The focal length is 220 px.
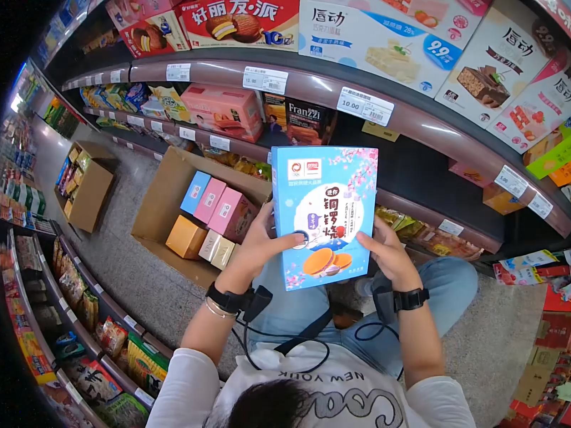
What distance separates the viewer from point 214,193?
2.516 feet

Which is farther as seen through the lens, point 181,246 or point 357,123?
point 181,246

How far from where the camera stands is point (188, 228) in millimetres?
726

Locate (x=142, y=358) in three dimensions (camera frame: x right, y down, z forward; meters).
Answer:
(-0.690, 0.635, 0.681)

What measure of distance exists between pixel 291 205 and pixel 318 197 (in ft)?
0.13

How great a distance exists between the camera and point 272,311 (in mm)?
468

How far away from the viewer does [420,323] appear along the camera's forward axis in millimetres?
302

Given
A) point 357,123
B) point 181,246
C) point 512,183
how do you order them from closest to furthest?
point 512,183 → point 357,123 → point 181,246

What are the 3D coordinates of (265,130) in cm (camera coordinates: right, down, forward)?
(-6.3, -23.8, 60.1)

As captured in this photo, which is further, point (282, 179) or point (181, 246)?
point (181, 246)

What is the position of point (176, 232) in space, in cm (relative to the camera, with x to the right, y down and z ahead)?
(-39.6, 6.4, 72.2)

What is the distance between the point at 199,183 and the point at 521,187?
3.042 feet

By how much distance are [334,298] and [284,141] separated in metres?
0.73

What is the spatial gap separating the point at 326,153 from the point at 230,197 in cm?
52.5

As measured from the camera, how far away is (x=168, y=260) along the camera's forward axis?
64.1 cm

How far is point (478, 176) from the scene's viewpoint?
0.49 metres

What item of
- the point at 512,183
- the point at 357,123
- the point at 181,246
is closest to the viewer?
the point at 512,183

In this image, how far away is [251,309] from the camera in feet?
1.16

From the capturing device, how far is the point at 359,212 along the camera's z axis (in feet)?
1.10

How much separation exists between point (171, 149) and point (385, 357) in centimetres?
83.5

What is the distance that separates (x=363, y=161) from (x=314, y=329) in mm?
383

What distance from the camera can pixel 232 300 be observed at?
13.05 inches
